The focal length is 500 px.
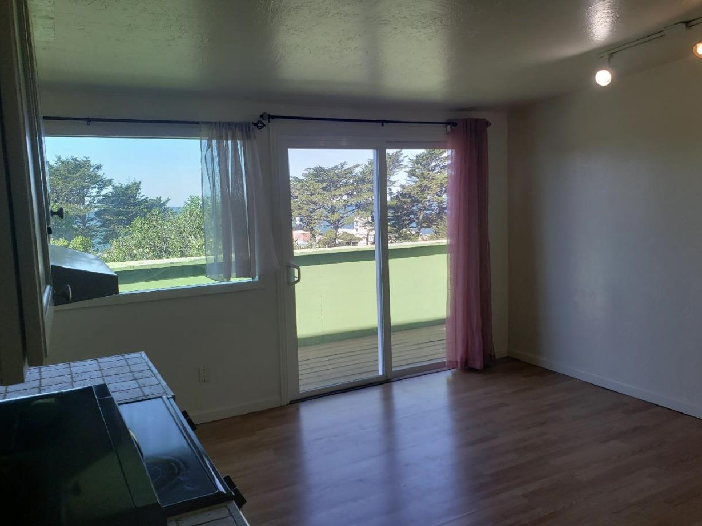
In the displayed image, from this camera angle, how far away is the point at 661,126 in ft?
10.6

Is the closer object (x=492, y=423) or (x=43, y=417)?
(x=43, y=417)

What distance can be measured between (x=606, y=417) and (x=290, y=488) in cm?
214

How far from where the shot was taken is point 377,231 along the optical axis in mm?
4092

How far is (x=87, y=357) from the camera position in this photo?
3.18 m

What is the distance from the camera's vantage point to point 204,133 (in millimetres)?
3324

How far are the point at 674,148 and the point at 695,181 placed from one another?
0.26 metres

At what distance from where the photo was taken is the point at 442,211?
4.36 meters

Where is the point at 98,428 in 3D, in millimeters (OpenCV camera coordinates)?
(-556, 364, 1105)

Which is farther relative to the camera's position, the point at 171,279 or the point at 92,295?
the point at 171,279

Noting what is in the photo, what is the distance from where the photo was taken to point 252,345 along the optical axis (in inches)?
144

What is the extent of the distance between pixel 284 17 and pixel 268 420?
2.61 meters

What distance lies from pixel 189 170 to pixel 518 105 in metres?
2.73

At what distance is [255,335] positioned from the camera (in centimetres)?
367

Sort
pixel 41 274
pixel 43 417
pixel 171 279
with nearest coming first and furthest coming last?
pixel 41 274 → pixel 43 417 → pixel 171 279

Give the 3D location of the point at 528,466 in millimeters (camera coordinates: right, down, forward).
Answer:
(983, 1126, 2752)

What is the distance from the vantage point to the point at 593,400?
142 inches

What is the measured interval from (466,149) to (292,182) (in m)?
1.51

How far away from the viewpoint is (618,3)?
202cm

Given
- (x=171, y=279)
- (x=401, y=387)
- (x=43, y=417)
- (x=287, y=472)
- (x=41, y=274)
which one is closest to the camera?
(x=41, y=274)

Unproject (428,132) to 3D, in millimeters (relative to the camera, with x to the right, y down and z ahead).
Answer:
(645, -1096, 4170)

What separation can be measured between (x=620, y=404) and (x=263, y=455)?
2.49 m

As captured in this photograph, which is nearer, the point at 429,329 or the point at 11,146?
the point at 11,146
